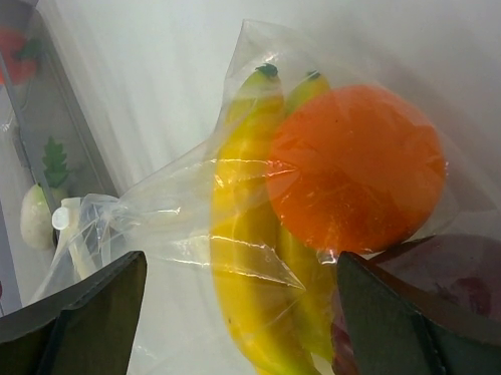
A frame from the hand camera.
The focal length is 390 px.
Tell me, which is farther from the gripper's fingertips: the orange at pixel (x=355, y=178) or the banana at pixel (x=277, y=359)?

banana

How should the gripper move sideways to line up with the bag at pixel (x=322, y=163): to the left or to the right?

right

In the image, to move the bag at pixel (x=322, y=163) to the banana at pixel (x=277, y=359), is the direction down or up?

down

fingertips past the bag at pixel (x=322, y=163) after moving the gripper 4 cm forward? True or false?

true

